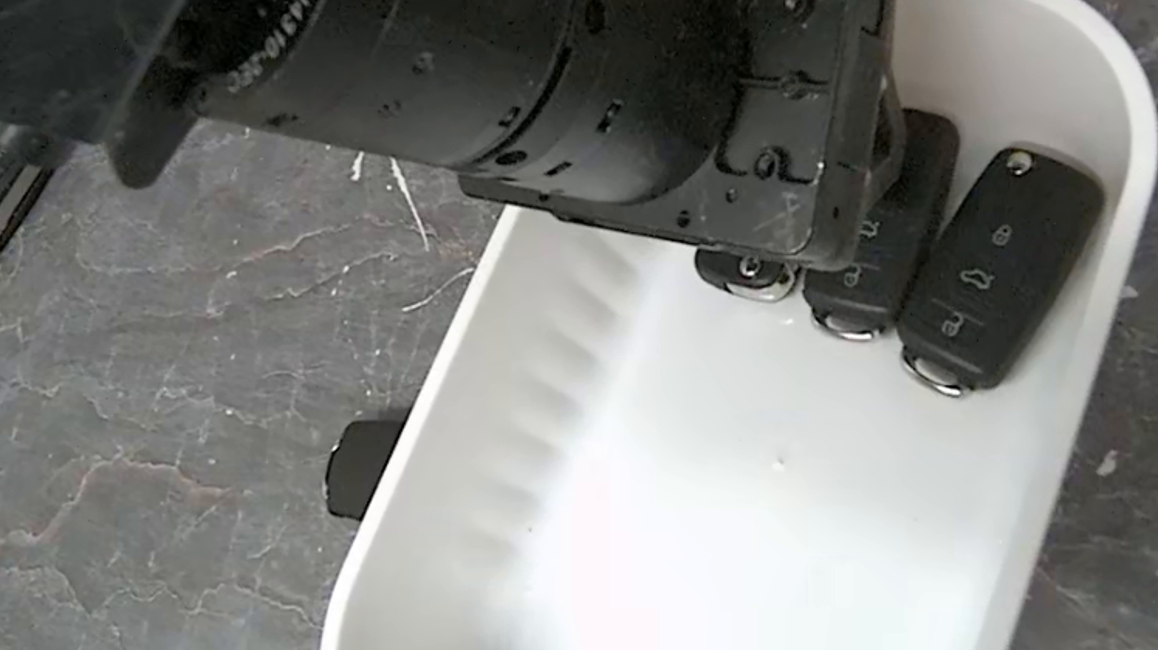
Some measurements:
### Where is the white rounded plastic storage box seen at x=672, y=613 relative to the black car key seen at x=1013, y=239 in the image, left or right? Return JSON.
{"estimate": "left"}

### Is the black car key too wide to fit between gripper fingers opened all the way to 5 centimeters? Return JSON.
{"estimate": false}

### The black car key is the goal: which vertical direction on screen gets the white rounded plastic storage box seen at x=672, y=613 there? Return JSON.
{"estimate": "up"}

